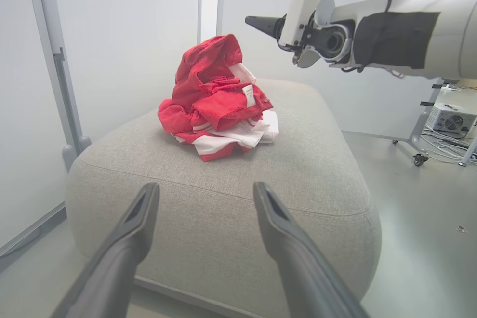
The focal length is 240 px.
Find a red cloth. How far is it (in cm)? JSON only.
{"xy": [208, 100], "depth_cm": 38.5}
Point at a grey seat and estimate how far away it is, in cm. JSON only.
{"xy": [208, 266], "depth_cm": 38.5}
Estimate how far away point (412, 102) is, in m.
1.242
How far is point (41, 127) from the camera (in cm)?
62.1
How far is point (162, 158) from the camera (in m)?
0.407
